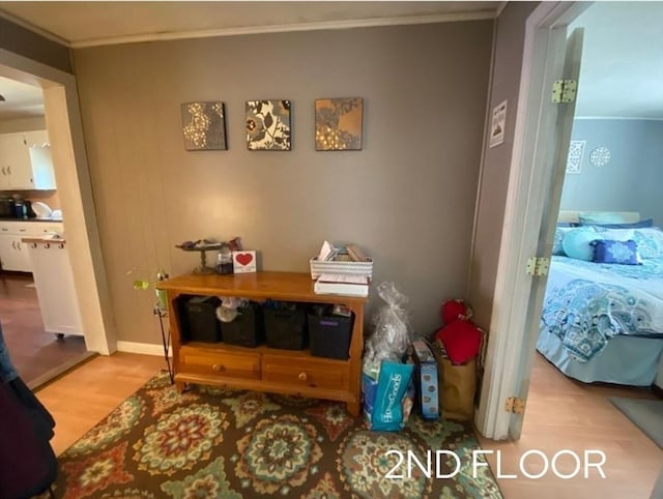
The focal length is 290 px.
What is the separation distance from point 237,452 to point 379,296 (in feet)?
3.88

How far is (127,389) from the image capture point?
1.92 metres

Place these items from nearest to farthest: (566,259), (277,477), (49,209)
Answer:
(277,477) → (566,259) → (49,209)

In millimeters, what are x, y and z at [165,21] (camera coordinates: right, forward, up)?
(-984, 1691, 1352)

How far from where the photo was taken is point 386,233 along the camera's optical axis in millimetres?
1878

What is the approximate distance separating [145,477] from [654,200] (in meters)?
5.72

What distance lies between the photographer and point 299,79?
1779mm

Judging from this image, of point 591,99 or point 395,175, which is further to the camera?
point 591,99

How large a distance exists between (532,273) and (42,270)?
3530mm

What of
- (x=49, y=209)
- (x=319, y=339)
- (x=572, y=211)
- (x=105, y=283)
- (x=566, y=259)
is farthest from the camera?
(x=49, y=209)

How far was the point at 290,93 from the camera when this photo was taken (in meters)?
1.80

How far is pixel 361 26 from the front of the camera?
1.66 metres

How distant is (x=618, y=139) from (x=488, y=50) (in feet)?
11.1

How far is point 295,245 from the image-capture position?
199cm

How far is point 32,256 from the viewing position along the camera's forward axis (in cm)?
238

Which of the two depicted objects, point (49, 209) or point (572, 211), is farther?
point (49, 209)

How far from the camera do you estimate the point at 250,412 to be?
1712mm

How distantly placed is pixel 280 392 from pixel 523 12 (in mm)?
2321

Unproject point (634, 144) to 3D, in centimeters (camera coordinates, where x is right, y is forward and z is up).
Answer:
(379, 357, 132)

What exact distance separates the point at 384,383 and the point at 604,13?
2391mm

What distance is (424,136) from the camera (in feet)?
5.70

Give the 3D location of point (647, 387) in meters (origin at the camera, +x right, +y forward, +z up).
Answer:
(2.18, 1.97, -0.95)

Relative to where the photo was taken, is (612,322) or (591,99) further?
(591,99)
